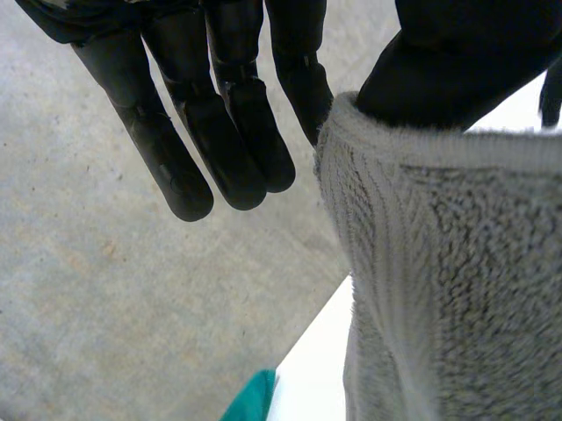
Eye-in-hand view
The spot at x=223, y=300 lies at roughly 69.9 centimeters from the camera.
A string stretched from the spot at x=262, y=374 to the spot at x=242, y=262 would measure 21.8 centimeters.
The actual distance between the spot at x=2, y=129 and the spot at x=92, y=285 is close to 32.8 centimeters.
The estimated depth of the spot at x=242, y=262 from the camera is 71.4 centimeters.
